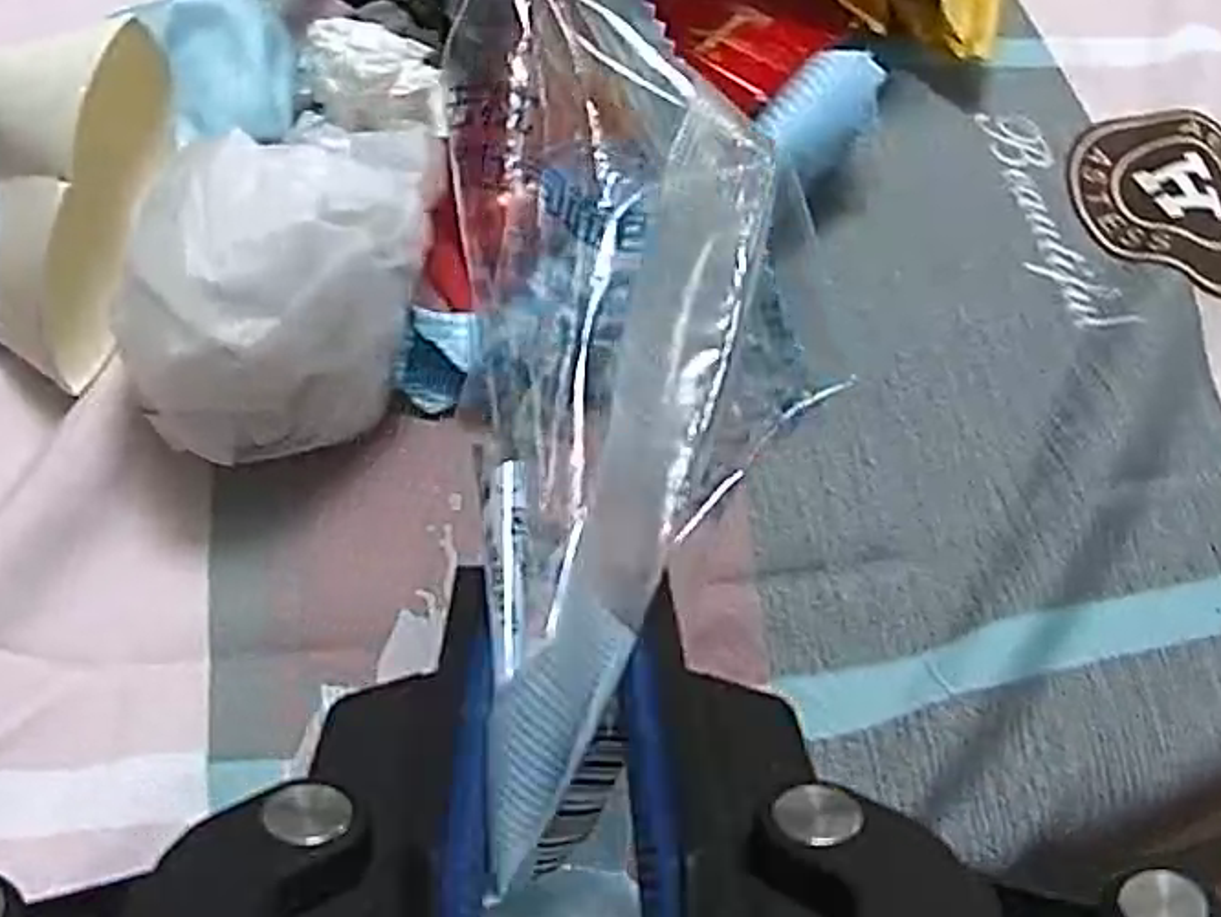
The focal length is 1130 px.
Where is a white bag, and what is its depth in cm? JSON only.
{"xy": [268, 279], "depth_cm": 22.5}
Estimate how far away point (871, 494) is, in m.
0.267
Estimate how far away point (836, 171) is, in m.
0.332
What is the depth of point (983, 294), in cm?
30.6
